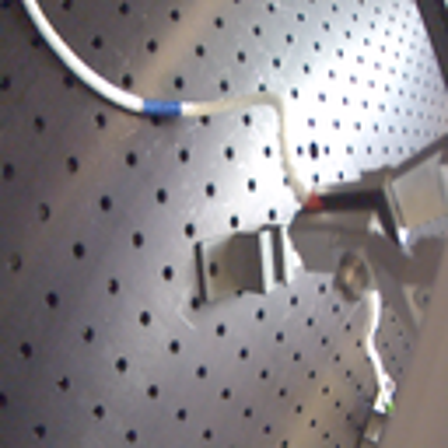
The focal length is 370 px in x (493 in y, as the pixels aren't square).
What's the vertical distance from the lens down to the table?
19.8 centimeters
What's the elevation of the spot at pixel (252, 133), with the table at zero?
0.0 centimeters
